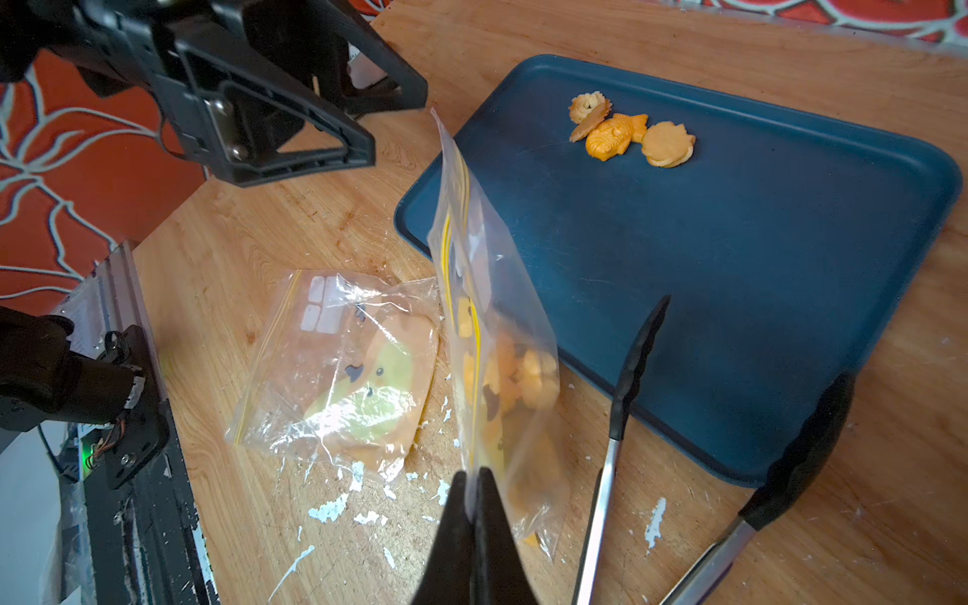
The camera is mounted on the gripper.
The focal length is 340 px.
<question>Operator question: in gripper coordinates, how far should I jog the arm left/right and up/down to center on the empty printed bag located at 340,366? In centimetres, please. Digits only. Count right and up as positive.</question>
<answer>-13.4, -12.1</answer>
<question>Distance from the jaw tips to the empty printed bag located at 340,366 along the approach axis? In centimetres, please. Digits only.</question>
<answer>20.7</answer>
